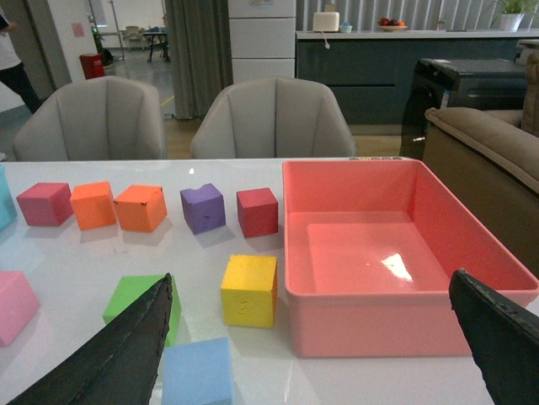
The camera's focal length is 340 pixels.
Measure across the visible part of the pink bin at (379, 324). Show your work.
True span ≈ 28.8 cm
Edge pixels: (284, 259), (512, 255)
Span in pixels = √((512 - 284)² + (259 - 255)²) = 228 px
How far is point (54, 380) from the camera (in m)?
0.063
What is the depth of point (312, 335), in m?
0.343
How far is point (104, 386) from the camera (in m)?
0.067
